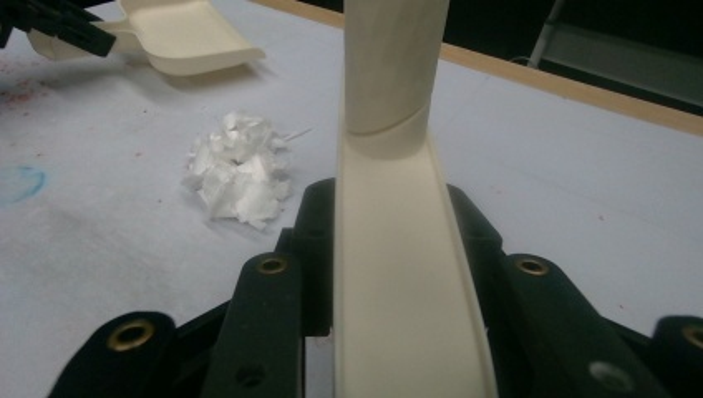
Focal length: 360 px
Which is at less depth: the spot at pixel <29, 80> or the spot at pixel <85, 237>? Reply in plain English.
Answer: The nearer one is the spot at pixel <85, 237>.
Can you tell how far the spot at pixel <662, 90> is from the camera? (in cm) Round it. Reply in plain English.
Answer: The depth is 136 centimetres.
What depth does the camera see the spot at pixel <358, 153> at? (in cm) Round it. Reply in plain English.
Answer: Maybe 10 centimetres.
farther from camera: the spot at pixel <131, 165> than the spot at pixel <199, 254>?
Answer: Yes
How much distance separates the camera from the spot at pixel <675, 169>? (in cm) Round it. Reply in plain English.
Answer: 30 centimetres, roughly.
